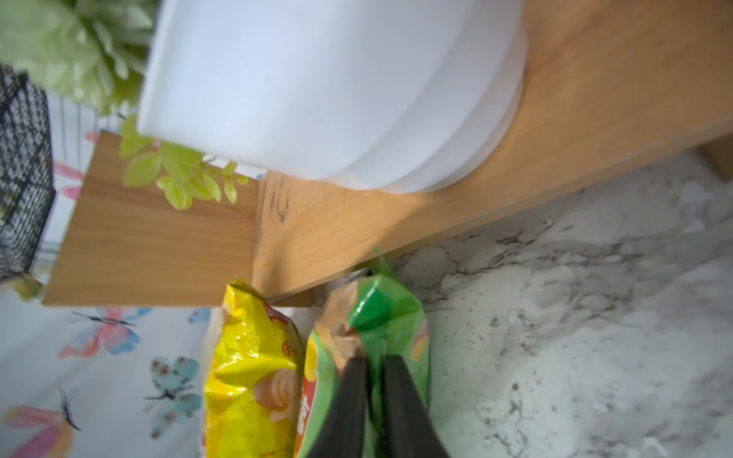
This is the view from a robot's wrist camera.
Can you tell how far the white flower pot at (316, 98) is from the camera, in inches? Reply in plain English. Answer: From where the picture was taken, the white flower pot at (316, 98) is about 2.3 in away.
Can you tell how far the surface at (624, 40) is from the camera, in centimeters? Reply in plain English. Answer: In camera coordinates, the surface at (624, 40) has a depth of 9.2 cm.
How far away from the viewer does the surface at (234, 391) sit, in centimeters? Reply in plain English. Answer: Looking through the camera, the surface at (234, 391) is about 18.1 cm away.
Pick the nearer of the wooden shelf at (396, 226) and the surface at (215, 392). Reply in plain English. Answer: Of the wooden shelf at (396, 226) and the surface at (215, 392), nearest the camera position is the wooden shelf at (396, 226).
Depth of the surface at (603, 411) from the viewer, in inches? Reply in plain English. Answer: The range from the camera to the surface at (603, 411) is 5.1 in.
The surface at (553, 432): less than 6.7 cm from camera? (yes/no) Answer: no
